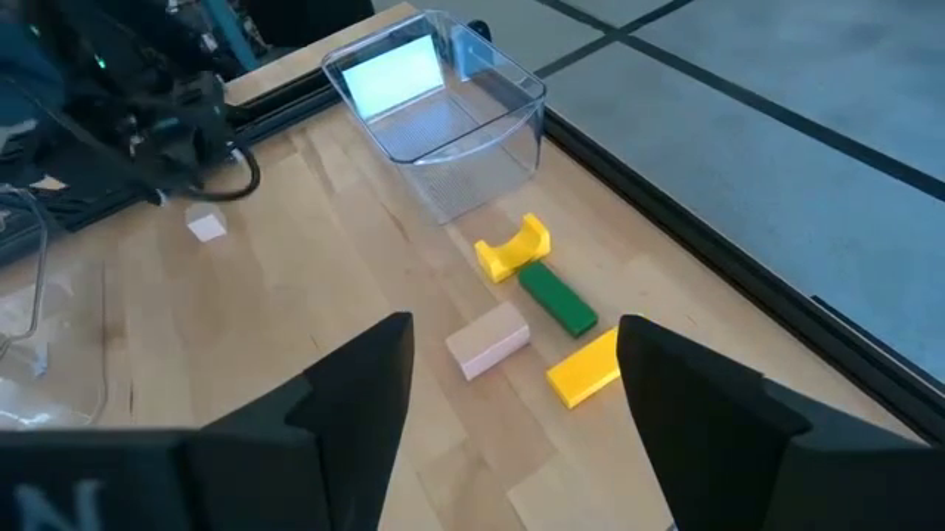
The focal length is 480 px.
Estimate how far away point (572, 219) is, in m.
0.453
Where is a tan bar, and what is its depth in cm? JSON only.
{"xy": [488, 342], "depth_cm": 36.0}
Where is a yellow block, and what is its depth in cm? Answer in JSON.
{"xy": [583, 370], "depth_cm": 34.6}
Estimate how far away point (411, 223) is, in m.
0.488
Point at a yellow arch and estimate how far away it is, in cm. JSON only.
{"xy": [513, 250], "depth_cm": 42.5}
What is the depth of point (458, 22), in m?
0.527
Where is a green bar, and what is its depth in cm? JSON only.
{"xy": [557, 300], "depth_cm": 38.9}
